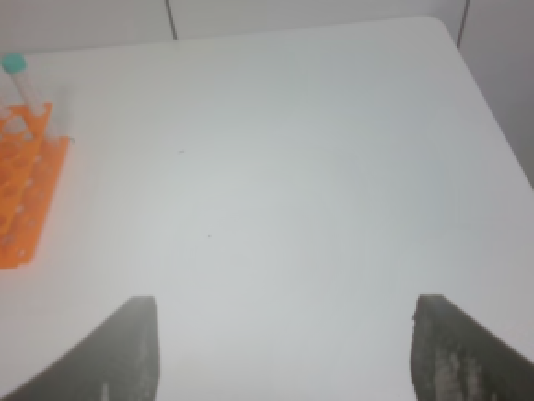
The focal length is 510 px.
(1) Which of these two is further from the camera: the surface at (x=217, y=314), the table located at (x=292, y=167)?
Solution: the table located at (x=292, y=167)
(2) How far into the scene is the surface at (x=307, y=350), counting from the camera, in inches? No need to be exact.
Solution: 15 inches
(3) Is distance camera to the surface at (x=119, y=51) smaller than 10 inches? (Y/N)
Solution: N
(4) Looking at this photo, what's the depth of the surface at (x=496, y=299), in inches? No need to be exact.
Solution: 16 inches
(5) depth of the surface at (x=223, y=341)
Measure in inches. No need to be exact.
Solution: 16 inches
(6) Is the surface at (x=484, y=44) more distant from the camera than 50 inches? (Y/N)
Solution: N
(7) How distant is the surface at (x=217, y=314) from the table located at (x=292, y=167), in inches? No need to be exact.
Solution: 7 inches
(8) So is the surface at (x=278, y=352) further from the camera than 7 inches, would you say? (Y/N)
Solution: Y
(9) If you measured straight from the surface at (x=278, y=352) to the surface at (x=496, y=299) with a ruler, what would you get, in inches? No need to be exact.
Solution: 7 inches
